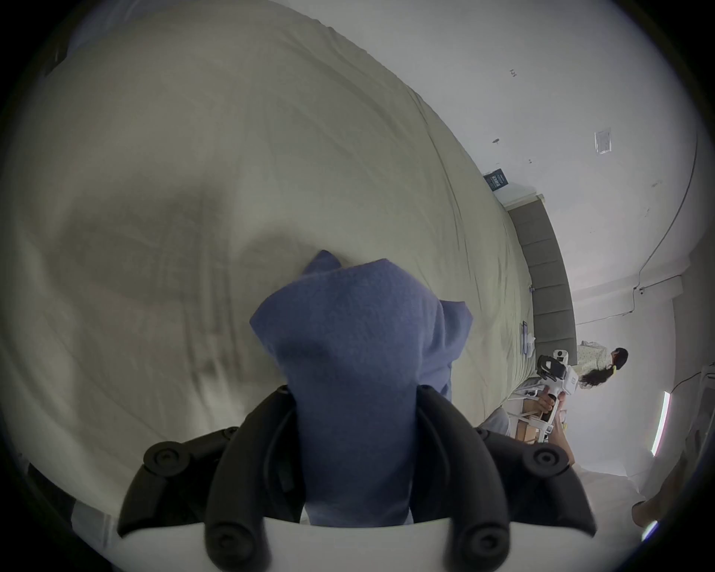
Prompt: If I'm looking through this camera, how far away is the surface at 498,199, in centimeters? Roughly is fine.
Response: about 128 cm

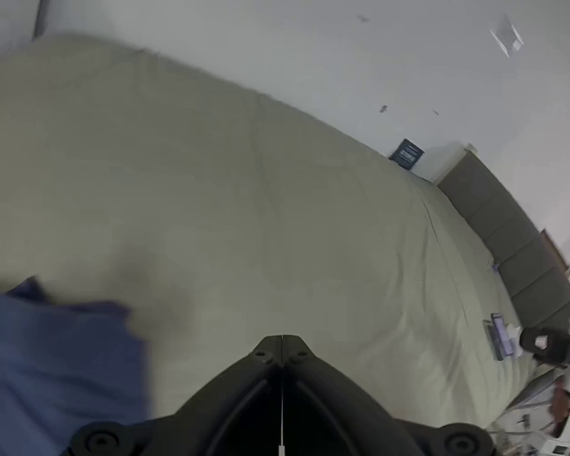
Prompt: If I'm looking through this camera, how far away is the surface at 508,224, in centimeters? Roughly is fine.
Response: about 87 cm

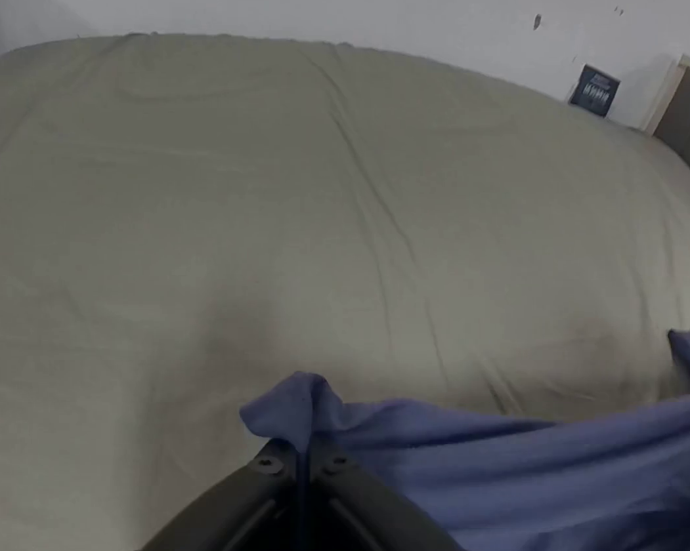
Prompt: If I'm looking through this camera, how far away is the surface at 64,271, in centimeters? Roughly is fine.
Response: about 24 cm

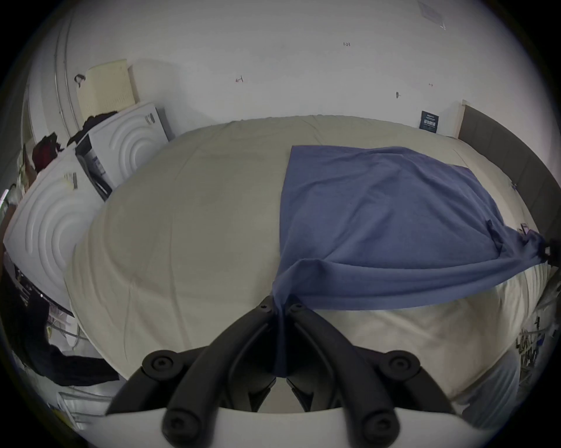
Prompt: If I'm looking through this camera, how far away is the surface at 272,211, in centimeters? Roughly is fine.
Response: about 28 cm

